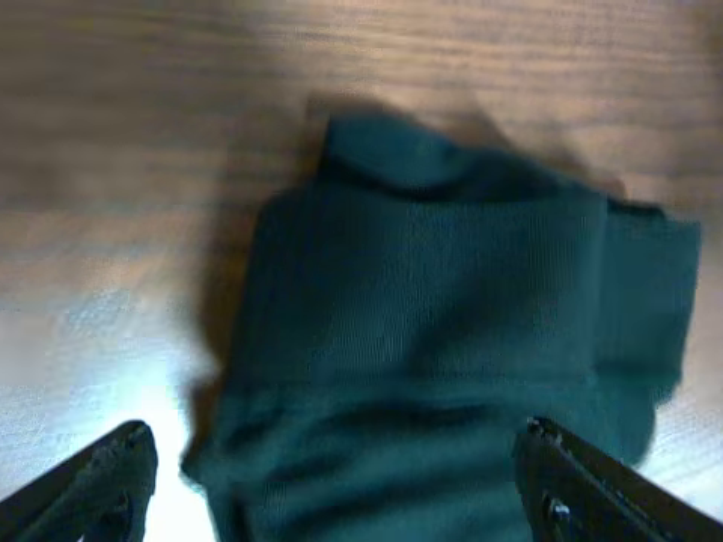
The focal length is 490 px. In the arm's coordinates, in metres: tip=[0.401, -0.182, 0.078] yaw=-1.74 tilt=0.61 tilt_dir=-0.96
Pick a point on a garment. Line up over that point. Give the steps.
Garment: pixel (466, 303)
Spot straight below the gripper: (235, 364)
Error right in the picture ~ 0.076 m
Error up in the picture ~ 0.020 m
Picture right, in the arm's axes = (cos(yaw), sin(yaw)) = (cos(-1.74), sin(-1.74)) = (-0.168, -0.986)
Picture up, in the arm's axes = (-sin(yaw), cos(yaw)) = (0.986, -0.168)
Move = error right * picture right + error up * picture up = 0.076 * (-0.168, -0.986) + 0.020 * (0.986, -0.168) = (0.007, -0.078) m
Goal = tip + move = (0.401, -0.182) + (0.007, -0.078) = (0.408, -0.260) m
Distance to move = sqrt(0.007**2 + (-0.078)**2) = 0.078 m
Lined up before moving (within 0.02 m)? 0.078 >= 0.02, so no
